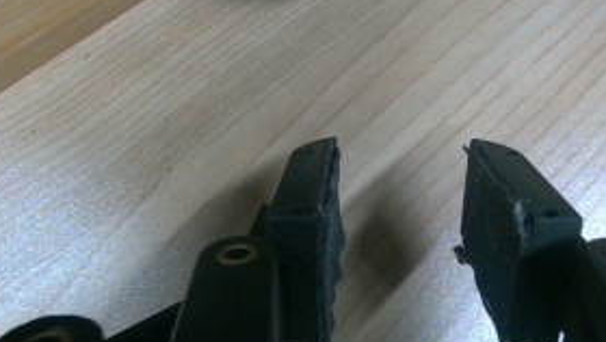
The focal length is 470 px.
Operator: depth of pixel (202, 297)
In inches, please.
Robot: approximately 2.5 in
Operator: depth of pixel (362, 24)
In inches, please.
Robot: approximately 5.4 in
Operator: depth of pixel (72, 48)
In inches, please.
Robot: approximately 5.4 in
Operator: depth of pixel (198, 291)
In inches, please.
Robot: approximately 2.6 in
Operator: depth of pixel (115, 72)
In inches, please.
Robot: approximately 5.4 in
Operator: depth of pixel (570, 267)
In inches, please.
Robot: approximately 2.7 in
